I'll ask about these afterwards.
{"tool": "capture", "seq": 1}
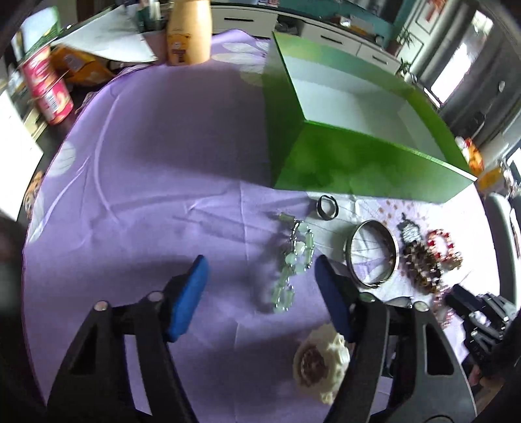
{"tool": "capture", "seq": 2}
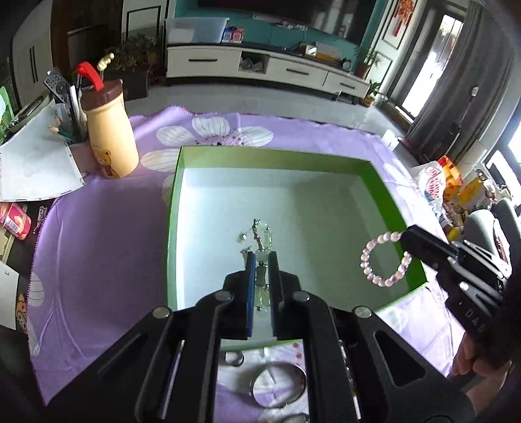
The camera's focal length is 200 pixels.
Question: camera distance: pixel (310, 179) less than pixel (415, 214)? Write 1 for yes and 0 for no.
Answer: 1

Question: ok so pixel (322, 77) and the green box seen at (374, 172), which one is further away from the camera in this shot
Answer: pixel (322, 77)

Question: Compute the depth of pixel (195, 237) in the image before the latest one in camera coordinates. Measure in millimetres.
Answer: 133

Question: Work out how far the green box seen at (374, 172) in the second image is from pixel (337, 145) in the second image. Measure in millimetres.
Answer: 180

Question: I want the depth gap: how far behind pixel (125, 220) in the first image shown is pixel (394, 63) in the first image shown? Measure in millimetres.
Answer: 1256

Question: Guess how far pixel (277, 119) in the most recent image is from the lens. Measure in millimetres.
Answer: 432

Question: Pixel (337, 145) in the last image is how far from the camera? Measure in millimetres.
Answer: 425

